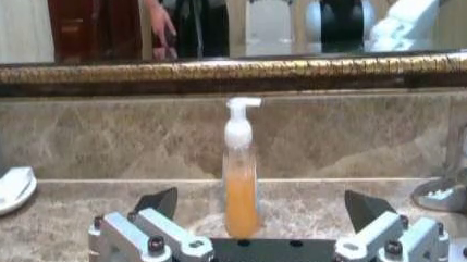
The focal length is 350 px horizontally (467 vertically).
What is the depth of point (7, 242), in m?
0.438
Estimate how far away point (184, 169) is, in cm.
53.3
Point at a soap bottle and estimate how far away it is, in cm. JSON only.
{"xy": [243, 222], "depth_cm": 42.4}
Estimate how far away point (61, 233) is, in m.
0.451
